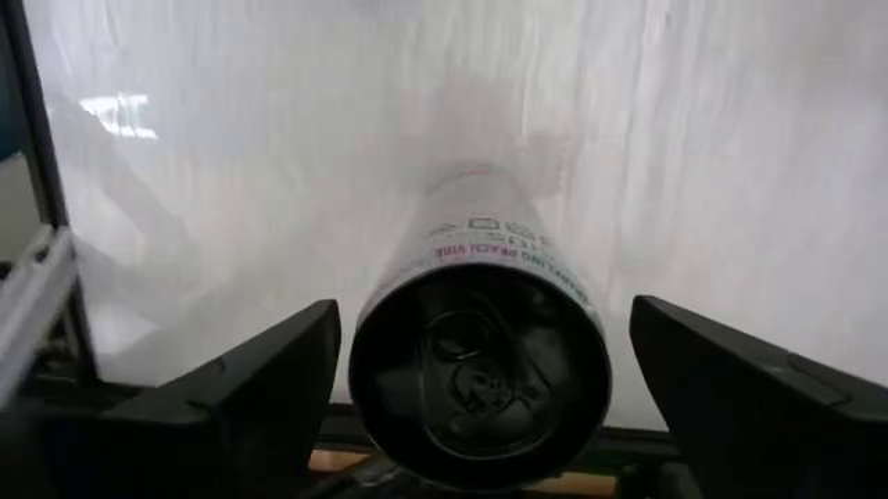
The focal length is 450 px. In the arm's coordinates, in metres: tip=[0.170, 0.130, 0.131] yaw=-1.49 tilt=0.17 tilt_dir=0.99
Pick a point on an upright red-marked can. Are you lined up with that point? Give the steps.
Upright red-marked can: at (477, 345)
Spot straight below the gripper: (486, 324)
Offset right in the picture ≈ -0.002 m
Offset up in the picture ≈ 0.002 m
Picture right, in the arm's axes = (cos(yaw), sin(yaw)) = (cos(-1.49), sin(-1.49)) = (0.081, -0.997)
Picture up, in the arm's axes = (-sin(yaw), cos(yaw)) = (0.997, 0.081)
Move = offset right × picture right + offset up × picture up = -0.002 × (0.081, -0.997) + 0.002 × (0.997, 0.081) = (0.002, 0.002) m
Target = tip + move = (0.170, 0.130) + (0.002, 0.002) = (0.172, 0.132) m
Length of the move = √(0.002² + 0.002²) = 0.003 m
Lined up (within 0.02 m)? 0.003 < 0.02, so yes
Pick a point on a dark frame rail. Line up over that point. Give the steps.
Dark frame rail: at (29, 132)
Spot straight below the gripper: (486, 324)
Offset right in the picture ≈ -0.254 m
Offset up in the picture ≈ 0.045 m
Picture right, in the arm's axes = (cos(yaw), sin(yaw)) = (cos(-1.49), sin(-1.49)) = (0.081, -0.997)
Picture up, in the arm's axes = (-sin(yaw), cos(yaw)) = (0.997, 0.081)
Move = offset right × picture right + offset up × picture up = -0.254 × (0.081, -0.997) + 0.045 × (0.997, 0.081) = (0.024, 0.257) m
Target = tip + move = (0.170, 0.130) + (0.024, 0.257) = (0.194, 0.387) m
Length of the move = √(0.024² + 0.257²) = 0.258 m
Lined up to begin with (within 0.02 m)? 0.258 ≥ 0.02, so no
